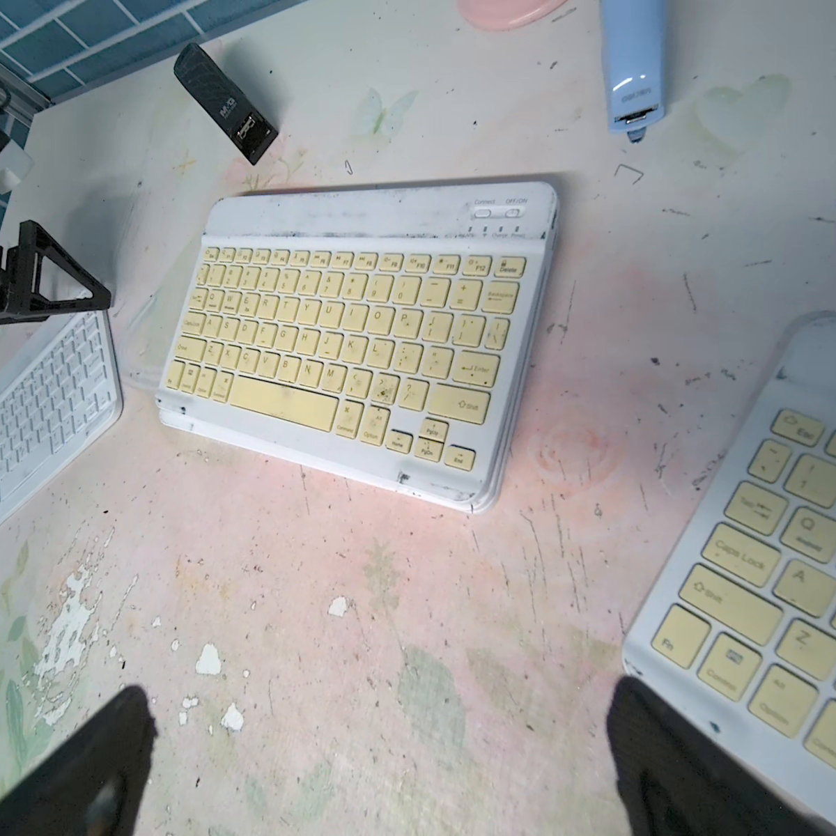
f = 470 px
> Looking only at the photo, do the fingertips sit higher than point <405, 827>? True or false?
true
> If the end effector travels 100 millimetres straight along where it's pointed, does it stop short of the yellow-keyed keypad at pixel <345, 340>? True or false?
true
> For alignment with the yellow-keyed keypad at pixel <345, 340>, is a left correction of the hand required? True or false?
true
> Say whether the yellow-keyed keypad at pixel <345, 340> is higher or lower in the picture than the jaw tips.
higher
